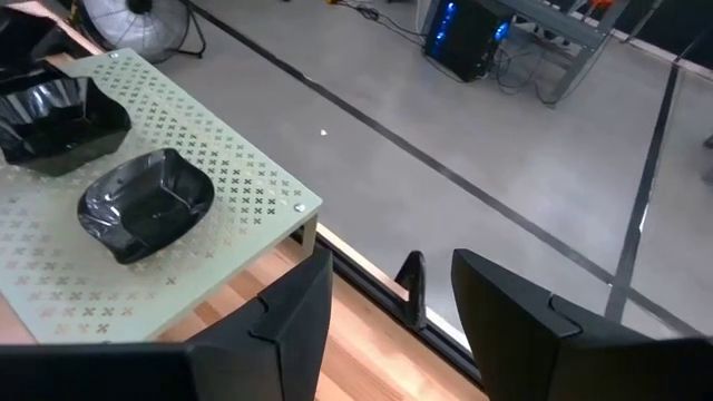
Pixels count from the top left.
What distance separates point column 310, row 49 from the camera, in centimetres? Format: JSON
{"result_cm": 252}
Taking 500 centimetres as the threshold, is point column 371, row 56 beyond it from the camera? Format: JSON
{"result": false}
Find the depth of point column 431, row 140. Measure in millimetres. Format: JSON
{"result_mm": 2133}
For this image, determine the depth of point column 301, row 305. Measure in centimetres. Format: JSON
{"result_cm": 7}
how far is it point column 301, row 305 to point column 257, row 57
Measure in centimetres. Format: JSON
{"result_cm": 252}
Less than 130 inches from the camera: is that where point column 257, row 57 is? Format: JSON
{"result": true}
